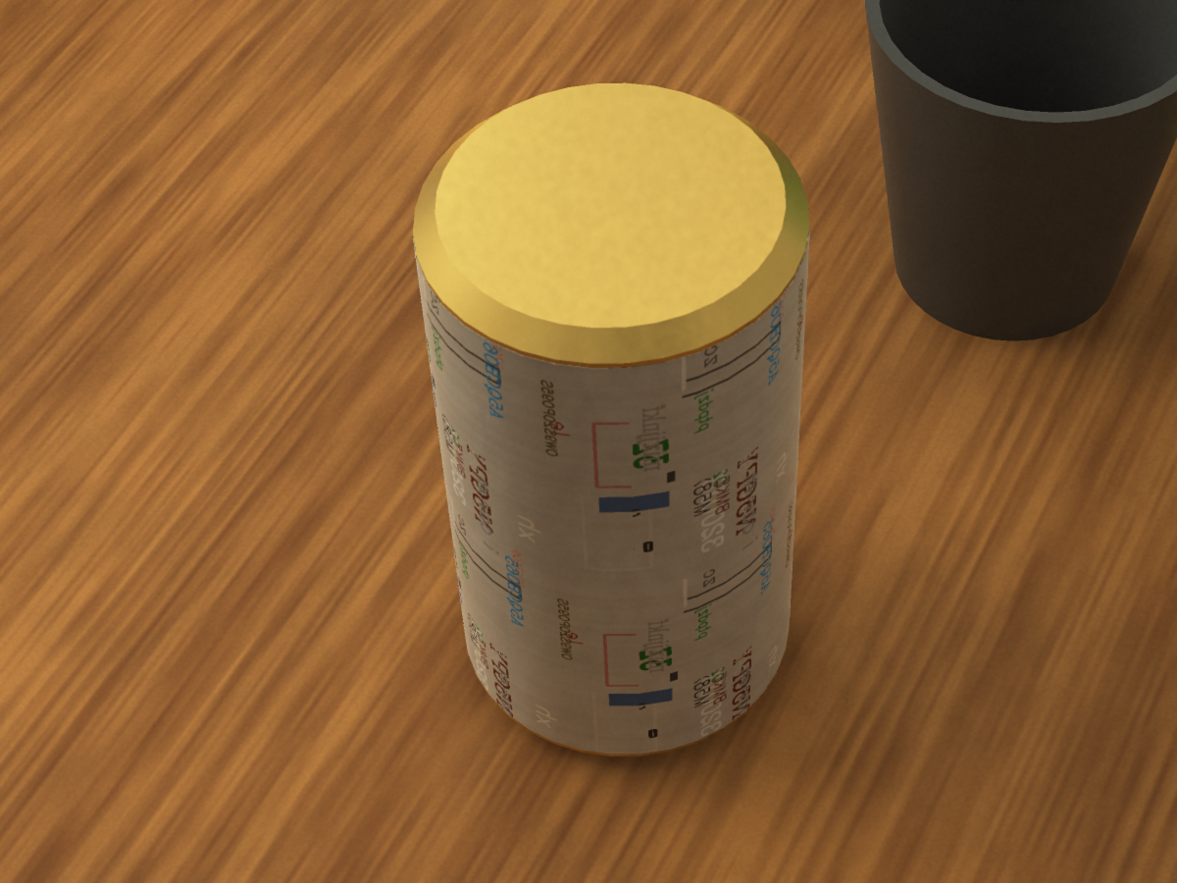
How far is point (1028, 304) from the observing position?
0.51 meters

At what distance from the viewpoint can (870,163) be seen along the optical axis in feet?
1.85

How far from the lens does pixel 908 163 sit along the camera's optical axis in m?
0.49

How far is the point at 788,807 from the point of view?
0.45m

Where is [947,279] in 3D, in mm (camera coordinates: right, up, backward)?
(80, 36, -514)

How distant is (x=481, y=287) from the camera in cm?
37.2

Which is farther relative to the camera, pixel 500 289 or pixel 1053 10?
pixel 1053 10

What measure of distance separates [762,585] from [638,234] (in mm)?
84

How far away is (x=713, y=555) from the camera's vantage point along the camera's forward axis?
0.41m

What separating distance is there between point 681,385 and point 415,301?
0.18m

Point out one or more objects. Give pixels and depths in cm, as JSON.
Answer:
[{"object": "can", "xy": [618, 407], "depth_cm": 37.3}]

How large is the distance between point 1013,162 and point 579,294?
0.14 m

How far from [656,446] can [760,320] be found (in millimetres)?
28

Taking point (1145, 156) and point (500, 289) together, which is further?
point (1145, 156)

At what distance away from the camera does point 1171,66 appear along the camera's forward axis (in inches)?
19.66

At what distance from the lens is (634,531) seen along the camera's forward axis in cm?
39.8

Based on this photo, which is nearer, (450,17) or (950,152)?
(950,152)

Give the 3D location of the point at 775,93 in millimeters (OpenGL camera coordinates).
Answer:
(47, 87, -582)
